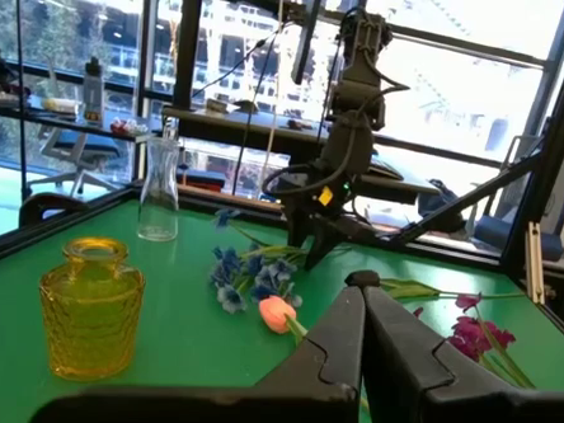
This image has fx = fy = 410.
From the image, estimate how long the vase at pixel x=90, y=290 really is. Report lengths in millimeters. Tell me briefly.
The estimated length of the vase at pixel x=90, y=290 is 109 millimeters.
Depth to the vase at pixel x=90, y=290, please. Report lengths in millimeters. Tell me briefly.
From where the picture was taken, the vase at pixel x=90, y=290 is about 301 millimeters away.
